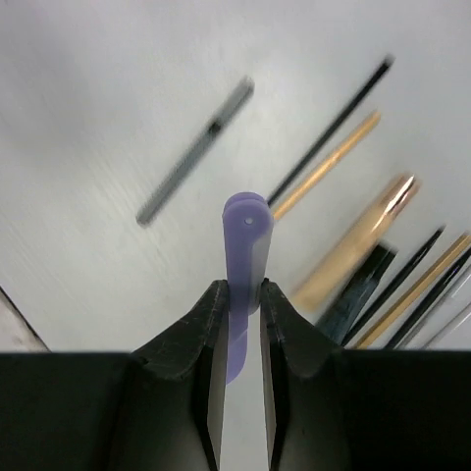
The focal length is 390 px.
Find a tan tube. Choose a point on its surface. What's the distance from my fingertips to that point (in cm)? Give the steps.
Where the fingertips would meet: at (243, 288), depth: about 14.9 cm
Tan tube: at (370, 226), depth: about 28.3 cm
Forward = object depth - fingertip depth = 28.3 - 14.9 = 13.4 cm
Right of the fingertips: about 9.3 cm
Down from the fingertips: about -2.6 cm
Total distance = sqrt(forward^2 + right^2 + down^2) = sqrt(13.4^2 + 9.3^2 + (-2.6)^2) = 16.5 cm
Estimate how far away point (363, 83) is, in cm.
28.1
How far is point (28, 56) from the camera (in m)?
0.280
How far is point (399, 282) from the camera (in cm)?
30.1
